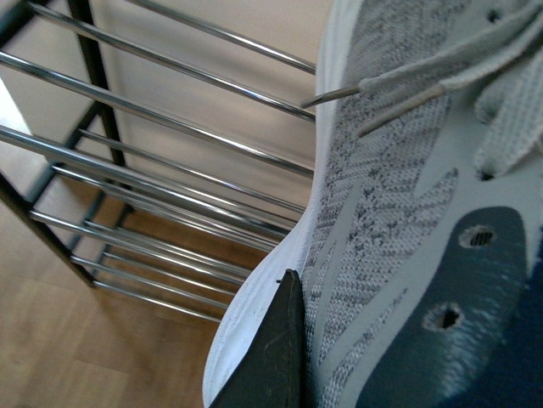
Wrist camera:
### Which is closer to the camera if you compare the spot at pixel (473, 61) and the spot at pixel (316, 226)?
spot at pixel (473, 61)

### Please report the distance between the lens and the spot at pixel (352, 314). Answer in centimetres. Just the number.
7.0

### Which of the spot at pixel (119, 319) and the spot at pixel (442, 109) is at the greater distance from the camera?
spot at pixel (119, 319)

